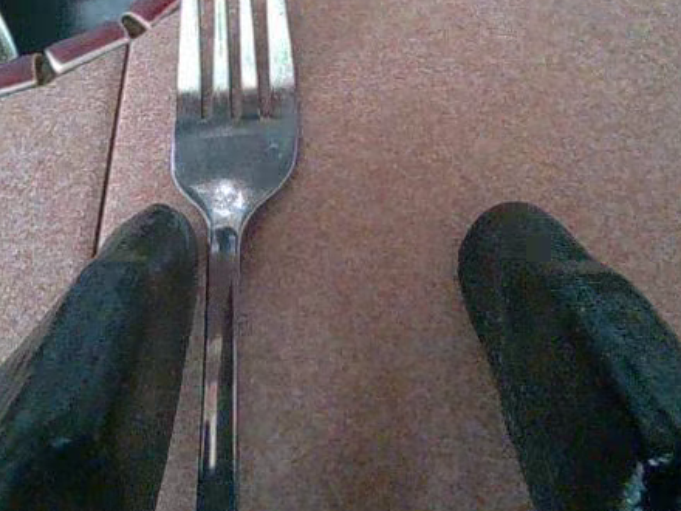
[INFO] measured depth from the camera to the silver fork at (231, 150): 11.1 centimetres
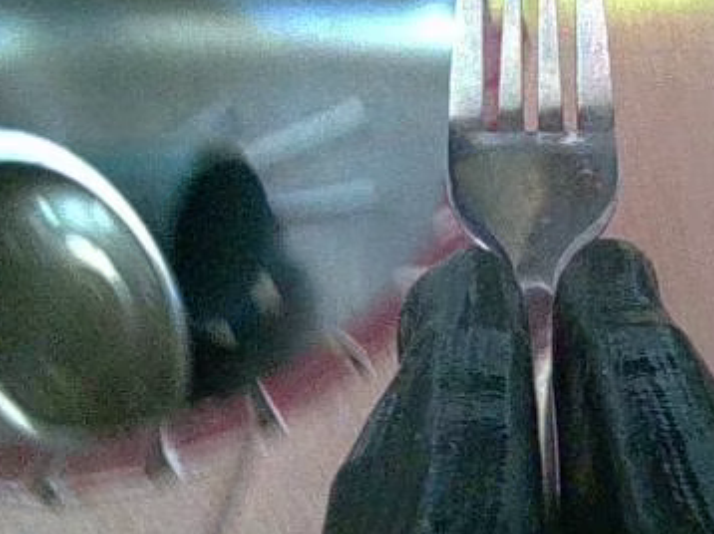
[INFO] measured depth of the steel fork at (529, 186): 11.1 centimetres
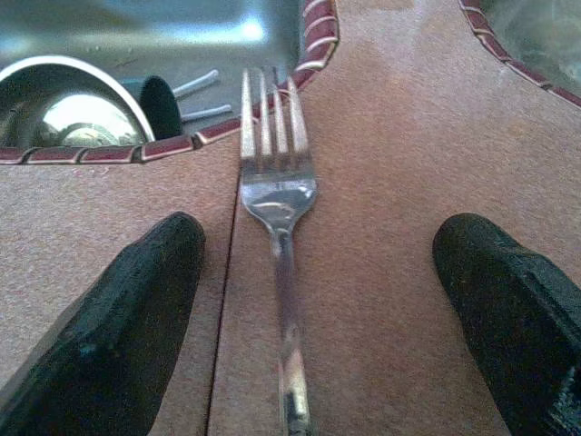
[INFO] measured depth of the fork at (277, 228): 10.6 centimetres
